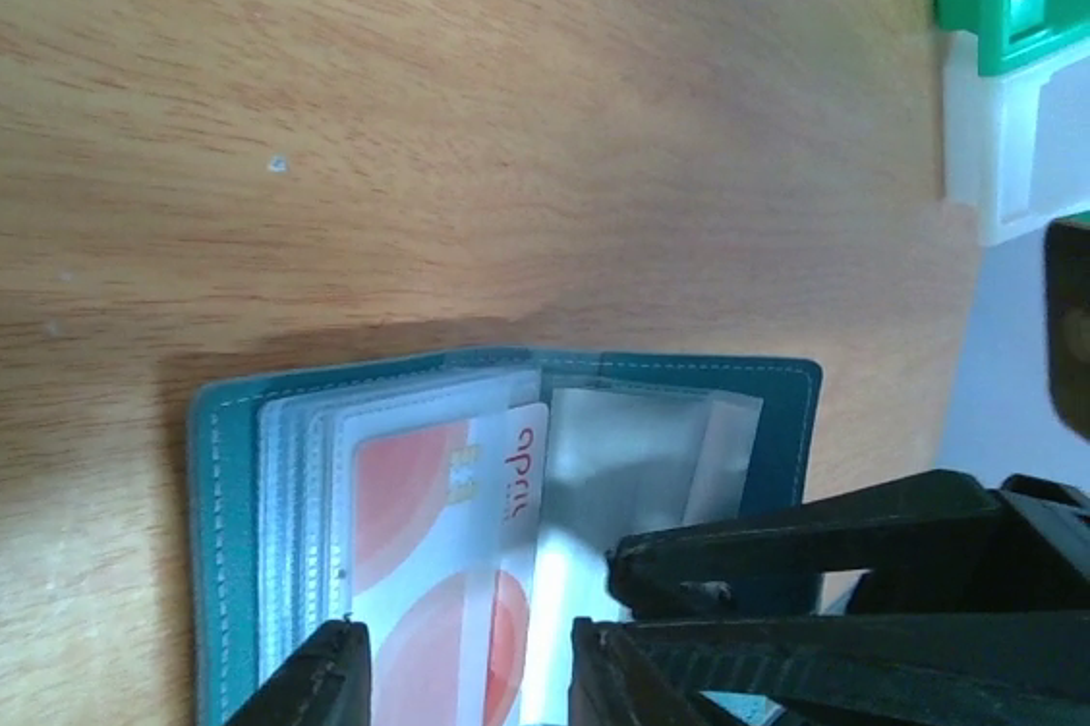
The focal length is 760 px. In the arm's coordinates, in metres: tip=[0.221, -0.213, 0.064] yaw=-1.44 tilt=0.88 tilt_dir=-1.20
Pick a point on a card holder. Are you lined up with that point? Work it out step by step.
Card holder: at (275, 439)
Spot straight below the gripper: (263, 550)
Offset right in the image ≈ 0.004 m
Offset up in the image ≈ 0.018 m
Image right, in the arm's axes = (cos(yaw), sin(yaw)) = (cos(-1.44), sin(-1.44)) = (0.130, -0.991)
Image up, in the arm's axes = (-sin(yaw), cos(yaw)) = (0.991, 0.130)
Move = offset right × image right + offset up × image up = 0.004 × (0.130, -0.991) + 0.018 × (0.991, 0.130) = (0.018, -0.002) m
Target = tip + move = (0.221, -0.213) + (0.018, -0.002) = (0.239, -0.215) m
Length of the move = √(0.018² + (-0.002)²) = 0.018 m
Lined up (within 0.02 m)? 0.018 < 0.02, so yes
